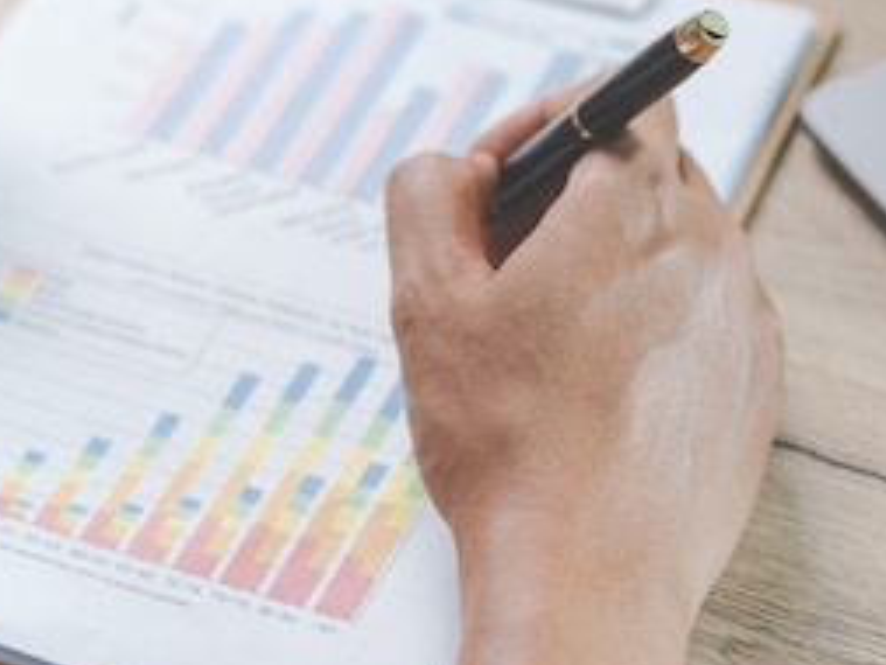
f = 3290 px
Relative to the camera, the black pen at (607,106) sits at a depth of seventy-eight centimetres.
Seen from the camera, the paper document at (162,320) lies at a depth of eighty-three centimetres.
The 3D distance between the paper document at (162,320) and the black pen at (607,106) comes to thirteen centimetres.
